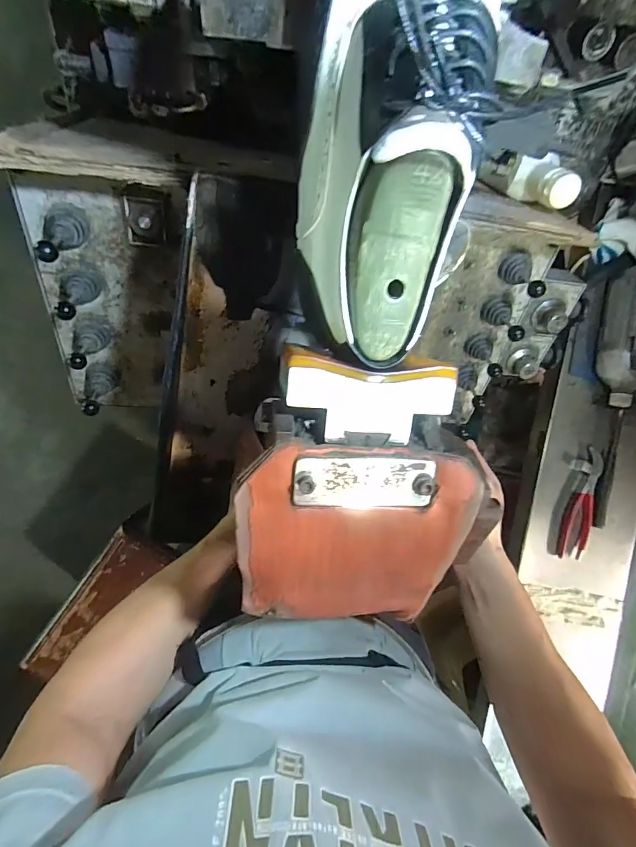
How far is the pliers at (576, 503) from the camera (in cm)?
70.9
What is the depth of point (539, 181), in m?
0.50
